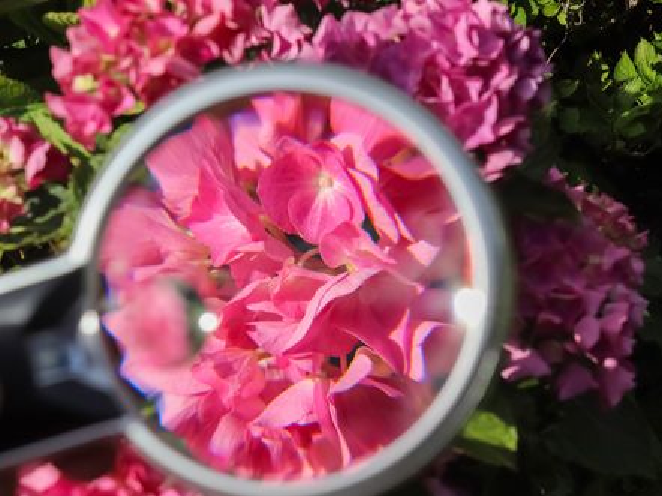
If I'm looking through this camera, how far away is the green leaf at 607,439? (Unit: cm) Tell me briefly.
Depth: 111.5 centimetres.
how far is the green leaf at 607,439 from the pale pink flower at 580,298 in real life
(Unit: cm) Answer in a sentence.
That's roughly 14.7 centimetres.
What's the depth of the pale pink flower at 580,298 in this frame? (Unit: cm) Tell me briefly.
Approximately 101.1 centimetres.
